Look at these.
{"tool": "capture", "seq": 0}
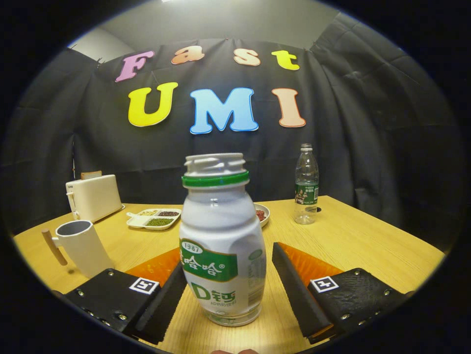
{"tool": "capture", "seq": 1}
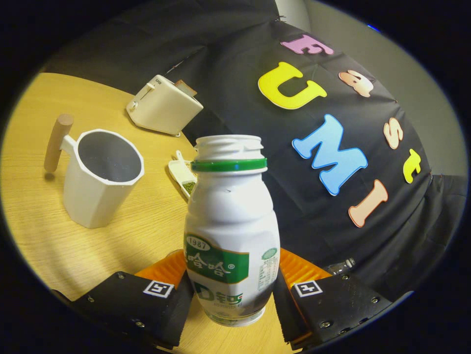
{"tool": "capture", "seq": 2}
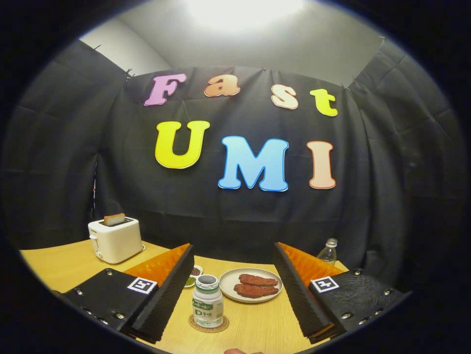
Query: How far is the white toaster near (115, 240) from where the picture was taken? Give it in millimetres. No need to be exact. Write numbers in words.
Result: four hundred five millimetres
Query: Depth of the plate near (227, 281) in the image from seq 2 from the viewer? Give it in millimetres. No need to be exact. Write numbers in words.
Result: four hundred fifteen millimetres
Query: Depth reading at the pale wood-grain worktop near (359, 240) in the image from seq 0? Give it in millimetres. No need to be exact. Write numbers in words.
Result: two hundred thirty-five millimetres
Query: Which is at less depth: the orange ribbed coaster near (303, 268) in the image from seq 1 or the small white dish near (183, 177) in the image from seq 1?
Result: the orange ribbed coaster
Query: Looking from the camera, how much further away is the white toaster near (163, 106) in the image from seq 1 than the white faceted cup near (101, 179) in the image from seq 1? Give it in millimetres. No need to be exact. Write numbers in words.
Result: two hundred eighty-nine millimetres
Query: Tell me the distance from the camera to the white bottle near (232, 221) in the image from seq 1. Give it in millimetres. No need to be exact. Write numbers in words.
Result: seventy-one millimetres
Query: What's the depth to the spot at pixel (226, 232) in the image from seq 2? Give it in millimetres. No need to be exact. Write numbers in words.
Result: seven hundred fifty millimetres
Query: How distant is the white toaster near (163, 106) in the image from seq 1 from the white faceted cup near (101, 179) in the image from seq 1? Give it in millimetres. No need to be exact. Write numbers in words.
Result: three hundred eighty-three millimetres
